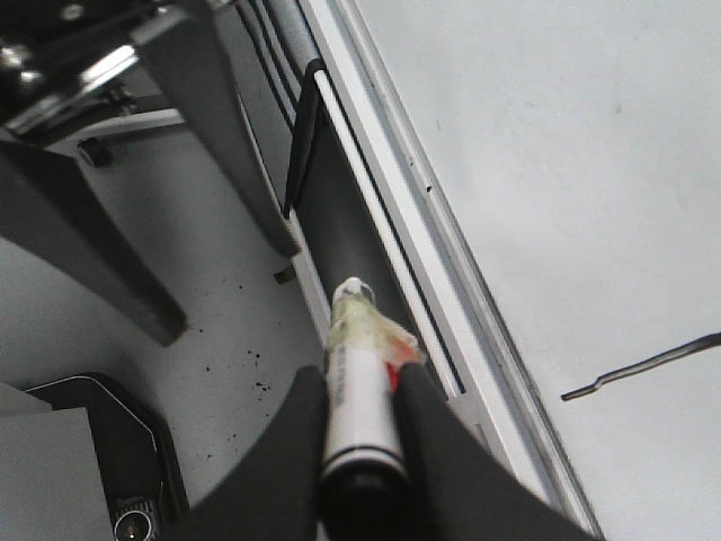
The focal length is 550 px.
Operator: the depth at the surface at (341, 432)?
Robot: Approximately 0.085 m
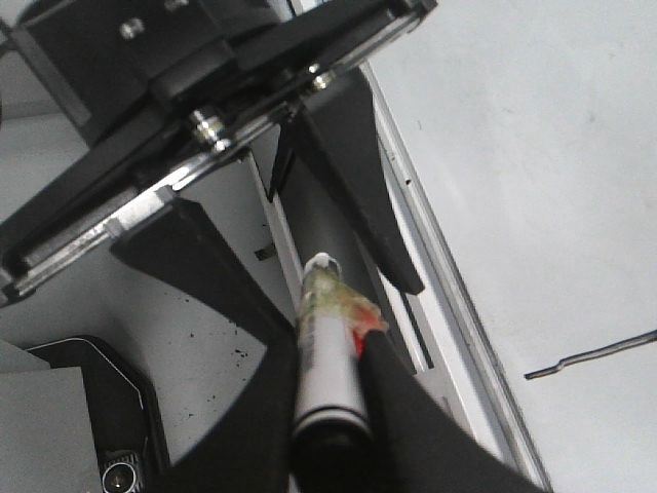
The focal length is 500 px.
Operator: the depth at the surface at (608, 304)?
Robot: Approximately 0.206 m
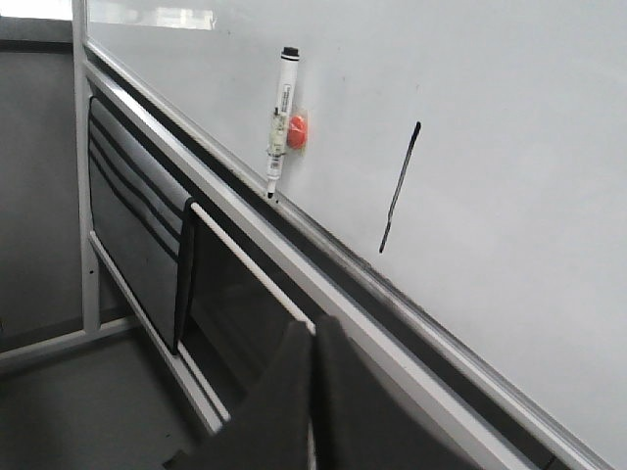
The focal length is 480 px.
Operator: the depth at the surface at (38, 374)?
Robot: Approximately 1.228 m
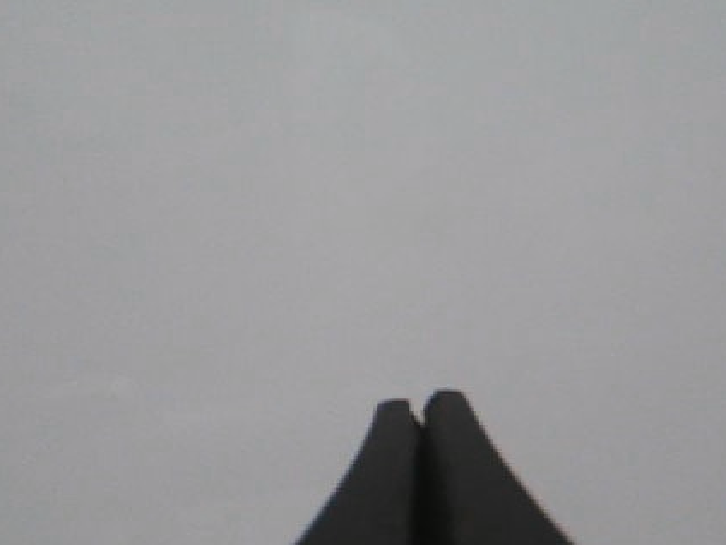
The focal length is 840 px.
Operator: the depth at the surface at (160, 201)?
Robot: Approximately 0.323 m
